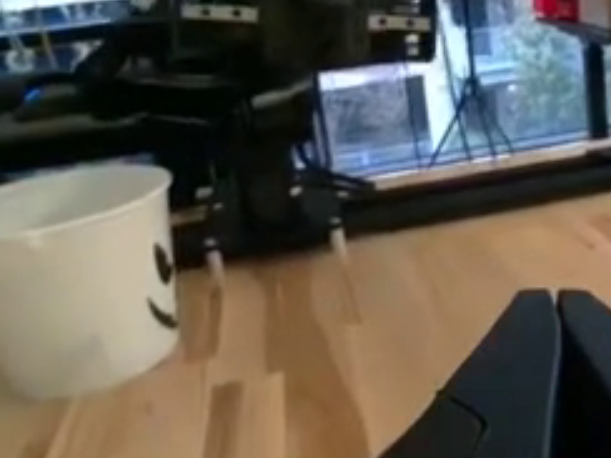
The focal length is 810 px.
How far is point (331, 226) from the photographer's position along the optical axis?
28.44 inches

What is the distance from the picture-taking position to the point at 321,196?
0.758m

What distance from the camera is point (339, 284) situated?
658 millimetres

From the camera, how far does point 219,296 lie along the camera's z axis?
0.676 m

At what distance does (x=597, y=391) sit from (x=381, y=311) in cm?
52.0

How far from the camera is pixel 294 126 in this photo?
71.3cm

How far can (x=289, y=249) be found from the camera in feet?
2.420

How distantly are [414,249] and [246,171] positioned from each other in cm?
15.9

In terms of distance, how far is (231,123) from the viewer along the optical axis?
696 millimetres

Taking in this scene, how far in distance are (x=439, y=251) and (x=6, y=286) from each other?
325 mm

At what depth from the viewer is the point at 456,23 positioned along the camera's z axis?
11.547ft

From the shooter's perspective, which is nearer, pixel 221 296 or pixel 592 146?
pixel 221 296

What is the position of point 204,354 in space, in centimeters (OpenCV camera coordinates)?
(-6.5, 8.4, 58.4)

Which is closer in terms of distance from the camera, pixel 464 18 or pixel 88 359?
pixel 88 359

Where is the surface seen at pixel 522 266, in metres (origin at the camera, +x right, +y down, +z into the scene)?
(0.170, 0.030, 0.622)

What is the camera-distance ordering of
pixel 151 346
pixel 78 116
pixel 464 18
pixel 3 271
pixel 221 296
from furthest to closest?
1. pixel 464 18
2. pixel 78 116
3. pixel 221 296
4. pixel 151 346
5. pixel 3 271

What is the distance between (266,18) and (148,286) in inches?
7.52

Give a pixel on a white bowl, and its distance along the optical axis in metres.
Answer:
(58, 299), 0.533 metres
